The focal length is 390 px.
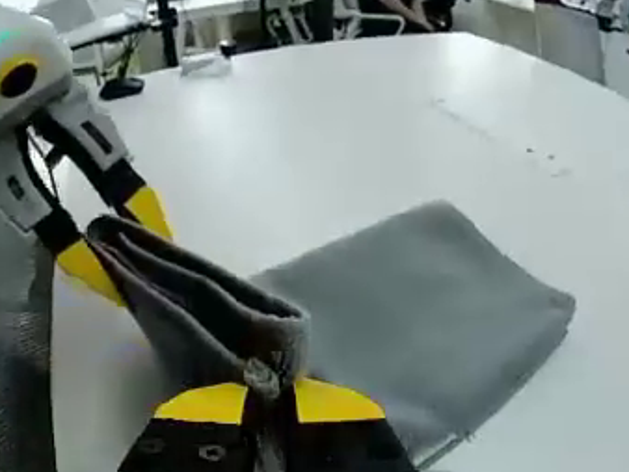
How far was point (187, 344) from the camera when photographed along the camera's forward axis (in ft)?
0.467

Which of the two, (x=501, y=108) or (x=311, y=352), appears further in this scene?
(x=501, y=108)

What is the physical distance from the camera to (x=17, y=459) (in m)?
0.166

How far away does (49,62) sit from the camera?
150 millimetres

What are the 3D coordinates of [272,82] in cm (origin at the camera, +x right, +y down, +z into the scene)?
(-7.4, -29.0, 70.2)

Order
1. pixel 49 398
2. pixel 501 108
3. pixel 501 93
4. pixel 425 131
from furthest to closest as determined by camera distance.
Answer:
pixel 501 93
pixel 501 108
pixel 425 131
pixel 49 398

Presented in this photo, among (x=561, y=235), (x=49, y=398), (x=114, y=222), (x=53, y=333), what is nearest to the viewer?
(x=114, y=222)

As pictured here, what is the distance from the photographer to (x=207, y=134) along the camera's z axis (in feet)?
1.727

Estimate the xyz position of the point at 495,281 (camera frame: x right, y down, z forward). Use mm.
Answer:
(151, 39, 302)

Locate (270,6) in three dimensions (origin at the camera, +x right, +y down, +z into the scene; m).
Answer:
(-0.232, -1.413, 2.120)

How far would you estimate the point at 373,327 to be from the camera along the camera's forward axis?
27.2 cm

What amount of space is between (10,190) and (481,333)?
319mm

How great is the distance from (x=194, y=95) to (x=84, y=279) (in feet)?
1.846

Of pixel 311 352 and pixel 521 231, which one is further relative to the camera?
pixel 521 231

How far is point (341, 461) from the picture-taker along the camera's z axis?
0.067m

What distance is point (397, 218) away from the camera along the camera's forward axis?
1.204ft

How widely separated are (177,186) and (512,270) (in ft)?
1.164

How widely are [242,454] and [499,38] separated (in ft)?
11.189

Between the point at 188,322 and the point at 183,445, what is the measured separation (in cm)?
7.2

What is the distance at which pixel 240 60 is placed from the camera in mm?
851

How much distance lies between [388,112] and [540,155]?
0.792 feet

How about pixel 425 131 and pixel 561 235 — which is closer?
pixel 561 235

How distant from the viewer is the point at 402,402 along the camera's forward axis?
227 mm
